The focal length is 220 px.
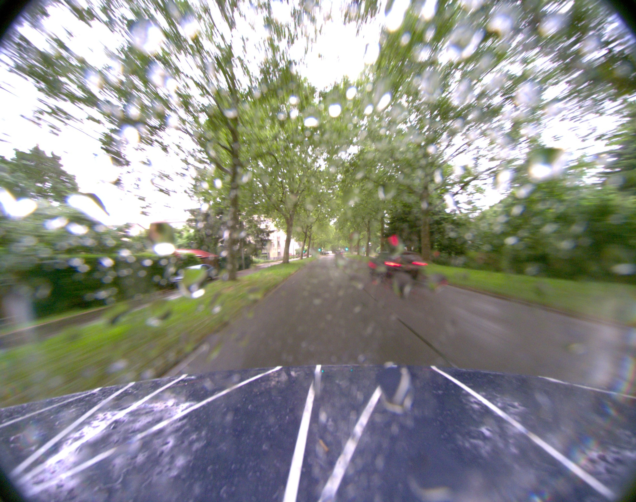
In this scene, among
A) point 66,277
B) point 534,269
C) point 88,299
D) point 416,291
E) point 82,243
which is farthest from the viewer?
point 534,269

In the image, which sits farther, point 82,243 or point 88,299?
point 82,243

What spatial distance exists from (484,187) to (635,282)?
50.6ft

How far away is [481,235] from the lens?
2402cm

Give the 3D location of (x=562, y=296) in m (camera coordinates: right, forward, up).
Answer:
(6.79, 6.24, -1.21)

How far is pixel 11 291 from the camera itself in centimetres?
798

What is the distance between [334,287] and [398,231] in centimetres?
2792

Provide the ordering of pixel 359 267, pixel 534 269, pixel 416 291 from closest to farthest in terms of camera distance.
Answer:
pixel 416 291, pixel 534 269, pixel 359 267

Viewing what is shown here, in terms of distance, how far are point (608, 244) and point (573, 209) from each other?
8.48m

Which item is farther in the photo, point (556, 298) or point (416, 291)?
point (416, 291)

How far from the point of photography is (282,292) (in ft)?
30.2

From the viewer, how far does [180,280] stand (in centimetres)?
1519

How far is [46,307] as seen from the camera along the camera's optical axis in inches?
352

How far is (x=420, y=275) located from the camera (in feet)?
27.6

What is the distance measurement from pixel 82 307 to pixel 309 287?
10295 mm

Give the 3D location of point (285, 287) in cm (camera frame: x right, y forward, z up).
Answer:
(-161, 1057, -161)

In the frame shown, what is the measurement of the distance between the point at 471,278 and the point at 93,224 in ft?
62.8

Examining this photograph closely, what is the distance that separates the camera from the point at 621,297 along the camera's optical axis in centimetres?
583

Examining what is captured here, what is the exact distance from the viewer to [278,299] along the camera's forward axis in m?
7.97

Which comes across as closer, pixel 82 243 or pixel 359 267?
pixel 82 243

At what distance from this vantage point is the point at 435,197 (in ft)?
80.2

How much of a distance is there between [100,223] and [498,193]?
95.8 ft

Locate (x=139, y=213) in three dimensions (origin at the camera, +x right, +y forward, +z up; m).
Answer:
(-8.57, 10.66, 1.91)
